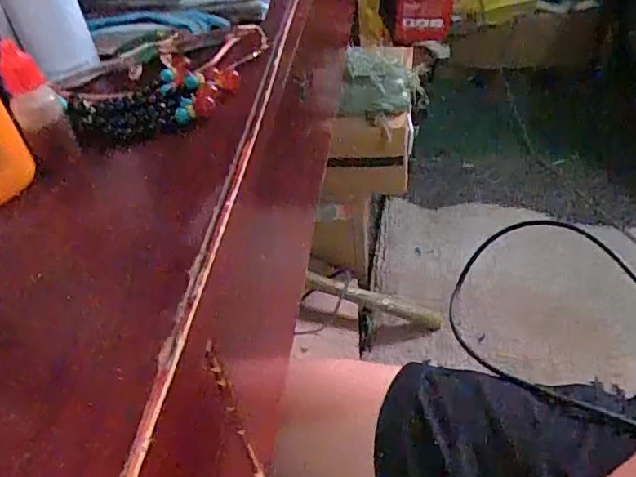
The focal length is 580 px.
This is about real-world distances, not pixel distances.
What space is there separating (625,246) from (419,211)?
41.6cm

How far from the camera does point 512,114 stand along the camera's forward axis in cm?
127.5

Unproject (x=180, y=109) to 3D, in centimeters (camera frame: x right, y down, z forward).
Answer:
(-7.3, -6.8, 30.6)

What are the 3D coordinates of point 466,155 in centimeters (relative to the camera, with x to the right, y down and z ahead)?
(34.7, -19.3, 135.6)

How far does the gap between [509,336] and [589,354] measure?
0.139m

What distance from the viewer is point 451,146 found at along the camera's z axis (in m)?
1.337

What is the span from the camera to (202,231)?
12.00 inches

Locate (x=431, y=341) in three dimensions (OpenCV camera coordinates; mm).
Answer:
(211, 190, 1079)

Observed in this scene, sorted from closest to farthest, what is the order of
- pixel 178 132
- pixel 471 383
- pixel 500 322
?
1. pixel 178 132
2. pixel 471 383
3. pixel 500 322

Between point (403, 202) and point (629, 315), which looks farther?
point (403, 202)

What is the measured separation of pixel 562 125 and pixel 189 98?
116.5cm

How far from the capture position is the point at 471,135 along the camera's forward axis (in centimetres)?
130.2

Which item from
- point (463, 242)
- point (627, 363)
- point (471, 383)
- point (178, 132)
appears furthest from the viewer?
point (463, 242)

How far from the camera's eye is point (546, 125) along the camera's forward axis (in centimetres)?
130.4

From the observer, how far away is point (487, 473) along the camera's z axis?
0.398 metres

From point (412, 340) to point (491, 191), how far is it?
1.748 ft

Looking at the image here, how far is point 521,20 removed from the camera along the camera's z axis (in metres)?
1.574

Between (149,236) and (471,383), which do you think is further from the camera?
(471,383)

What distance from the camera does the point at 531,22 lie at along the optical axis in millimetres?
1600

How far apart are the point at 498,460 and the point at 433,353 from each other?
0.688 metres

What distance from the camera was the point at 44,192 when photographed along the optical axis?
295 millimetres

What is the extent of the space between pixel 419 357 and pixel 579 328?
0.301 m

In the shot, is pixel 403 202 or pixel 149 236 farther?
pixel 403 202
